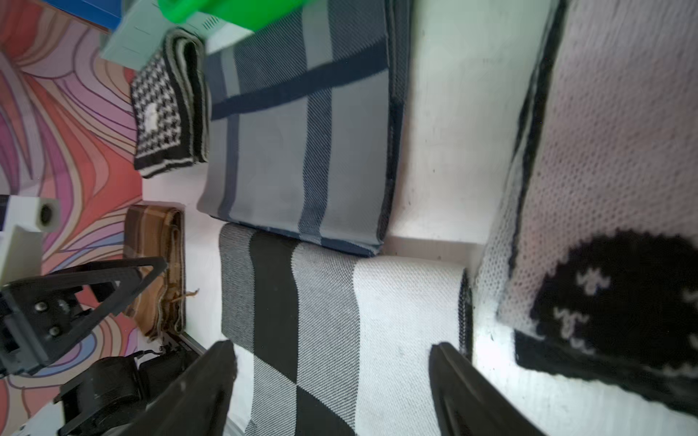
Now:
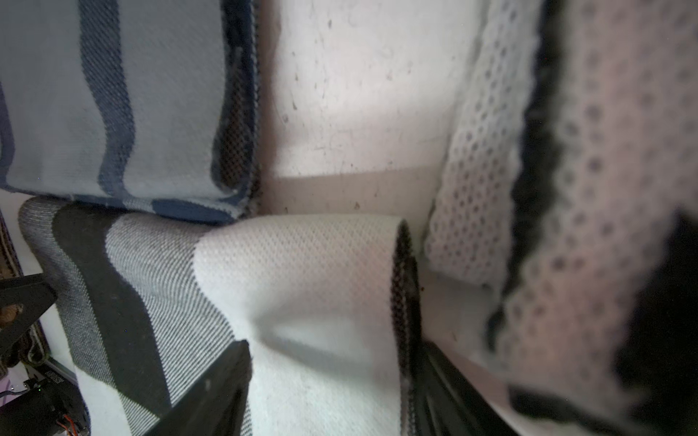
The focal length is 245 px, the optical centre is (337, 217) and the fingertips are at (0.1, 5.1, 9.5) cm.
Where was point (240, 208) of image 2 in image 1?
[378, 250]
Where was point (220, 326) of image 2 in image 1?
[351, 312]
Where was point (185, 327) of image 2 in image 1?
[324, 312]
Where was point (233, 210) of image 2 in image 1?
[374, 250]
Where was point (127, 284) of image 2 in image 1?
[293, 281]
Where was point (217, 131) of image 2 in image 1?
[379, 215]
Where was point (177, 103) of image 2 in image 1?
[357, 197]
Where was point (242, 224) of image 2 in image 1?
[380, 258]
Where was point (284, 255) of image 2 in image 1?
[405, 275]
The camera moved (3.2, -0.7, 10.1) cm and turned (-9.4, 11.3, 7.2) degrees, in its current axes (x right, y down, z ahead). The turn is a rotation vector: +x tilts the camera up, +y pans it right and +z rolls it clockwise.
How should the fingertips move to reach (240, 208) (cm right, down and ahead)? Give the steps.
Match in image 1: (378, 250)
Lens distortion: small
With the camera's turn undone = (378, 250) rotated by (9.4, -11.3, -7.2) degrees = (330, 207)
Disparity in x = 330 - 240 = 90 px
Pixels from centre = 330 - 337 = -7 px
Depth = (focal length · move right - pixels from centre · move ahead) / disparity = (245 · 3.2 - (-7) · 10.1) / 90 = (784 - (-70.7)) / 90 = 854.7 / 90 = 9.5 cm
Right of the camera = (x - centre x) · depth / focal length = (240 - 337) · 9.5 / 245 = -3.8 cm
Down from the camera = (y - centre y) · depth / focal length = (208 - 217) · 9.5 / 245 = -0.3 cm
Offset = (right, down, depth) - fingertips = (-3.8, -0.3, 9.5) - (0.1, 5.1, 9.5) = (-3.9, -5.4, 0.0) cm
If I closed now, would that point be between the fingertips? no
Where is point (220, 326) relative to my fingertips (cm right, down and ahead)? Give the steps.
Match in image 1: (351, 312)
Lens distortion: small
With the camera's turn undone = (351, 312) rotated by (9.4, -11.3, -7.2) degrees = (312, 269)
Disparity in x = 312 - 220 = 92 px
Pixels from centre = 312 - 337 = -25 px
Depth = (focal length · move right - pixels from centre · move ahead) / disparity = (245 · 3.2 - (-25) · 10.1) / 92 = (784 - (-252.5)) / 92 = 1036.5 / 92 = 11.3 cm
Right of the camera ≈ -5.4 cm
Down from the camera ≈ 4.7 cm
Offset = (right, down, depth) - fingertips = (-5.4, 4.7, 11.3) - (0.1, 5.1, 9.5) = (-5.5, -0.4, 1.8) cm
If I closed now, would that point be between the fingertips? no
